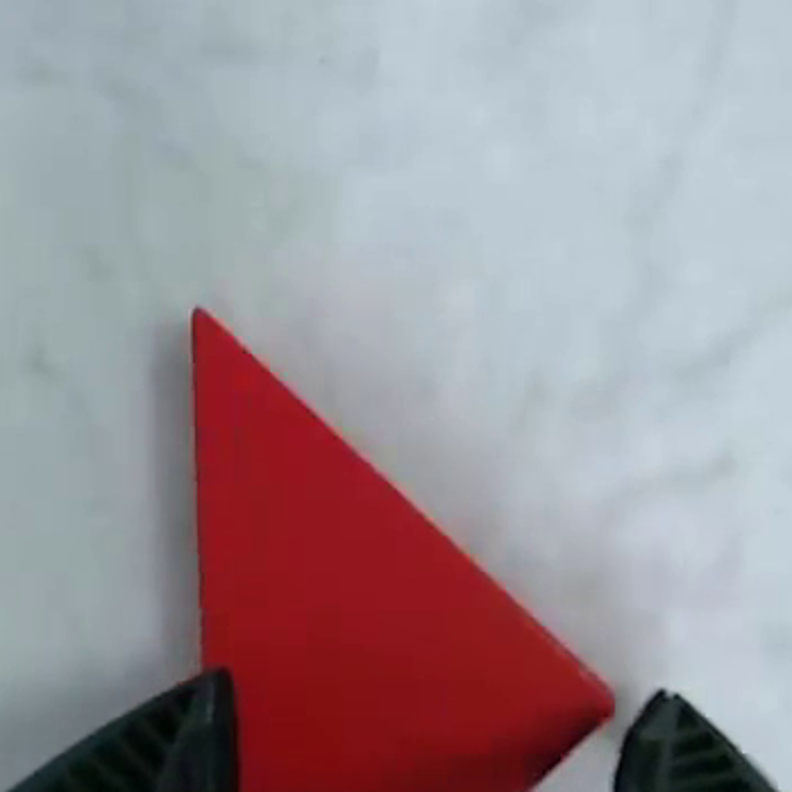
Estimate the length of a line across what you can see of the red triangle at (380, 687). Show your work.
True span: about 4.2 cm
Opposite edges: (237, 692), (600, 681)
Span in the image = sqrt((600 - 237)^2 + (692 - 681)^2) = 363 px
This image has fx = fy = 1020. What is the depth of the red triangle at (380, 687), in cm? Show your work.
Distance = focal length * true span / span in the image = 1020 * 4.2 / 363 = 11.8 cm
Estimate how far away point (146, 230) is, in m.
0.132
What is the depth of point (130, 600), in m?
0.135
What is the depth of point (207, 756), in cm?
11.4
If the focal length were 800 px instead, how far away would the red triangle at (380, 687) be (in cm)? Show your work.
Distance = focal length * true span / span in the image = 800 * 4.2 / 363 = 9.3 cm
